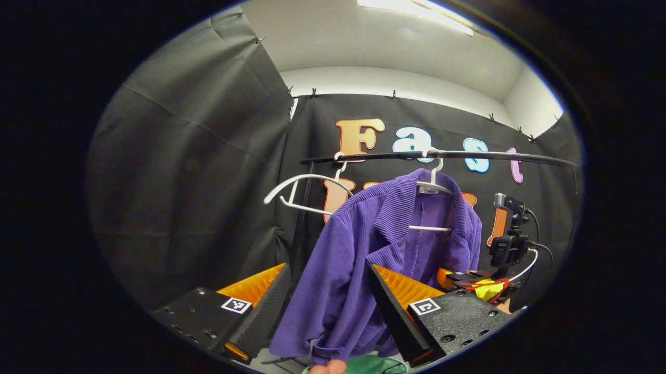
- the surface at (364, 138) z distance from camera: 86.1 centimeters
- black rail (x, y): (442, 155)
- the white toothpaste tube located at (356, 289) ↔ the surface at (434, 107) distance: no white toothpaste tube in view
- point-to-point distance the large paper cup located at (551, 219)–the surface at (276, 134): large paper cup not visible
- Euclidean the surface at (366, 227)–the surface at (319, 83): 239.3 centimeters
